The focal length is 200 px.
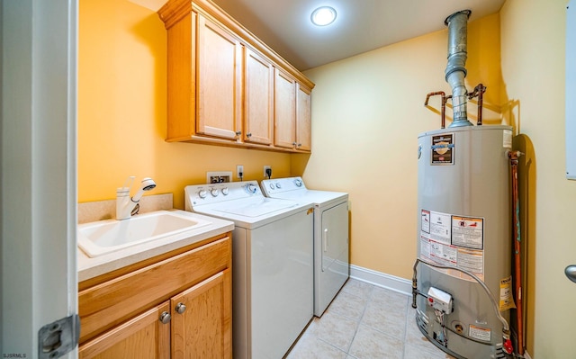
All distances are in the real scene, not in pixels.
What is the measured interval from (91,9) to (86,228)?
3.95 ft

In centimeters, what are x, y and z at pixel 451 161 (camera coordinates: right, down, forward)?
(108, -12, 135)

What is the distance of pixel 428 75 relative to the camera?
1.85 meters

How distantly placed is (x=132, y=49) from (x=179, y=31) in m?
0.31

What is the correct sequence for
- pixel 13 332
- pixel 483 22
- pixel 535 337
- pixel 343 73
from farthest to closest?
pixel 343 73 > pixel 483 22 > pixel 535 337 > pixel 13 332

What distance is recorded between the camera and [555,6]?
1.02 meters

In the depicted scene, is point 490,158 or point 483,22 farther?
point 483,22

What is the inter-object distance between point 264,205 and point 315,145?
1.27m

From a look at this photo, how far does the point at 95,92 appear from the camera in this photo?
3.81 ft

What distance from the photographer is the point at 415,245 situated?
193 cm

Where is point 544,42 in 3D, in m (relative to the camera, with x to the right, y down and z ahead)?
(1.38, -0.73, 1.10)

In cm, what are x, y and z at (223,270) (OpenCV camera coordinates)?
(-33, 47, 105)

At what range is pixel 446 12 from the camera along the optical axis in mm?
1592

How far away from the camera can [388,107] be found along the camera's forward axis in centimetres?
204

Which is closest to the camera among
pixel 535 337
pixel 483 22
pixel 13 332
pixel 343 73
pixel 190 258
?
pixel 13 332

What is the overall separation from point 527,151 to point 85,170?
8.46 ft

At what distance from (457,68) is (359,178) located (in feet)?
3.90

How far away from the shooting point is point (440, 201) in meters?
1.40

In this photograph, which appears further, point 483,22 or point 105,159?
point 483,22

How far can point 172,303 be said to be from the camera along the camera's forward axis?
834 mm

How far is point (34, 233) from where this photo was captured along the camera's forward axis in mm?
307

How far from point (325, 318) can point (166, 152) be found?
178 cm

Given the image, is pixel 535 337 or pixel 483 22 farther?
pixel 483 22
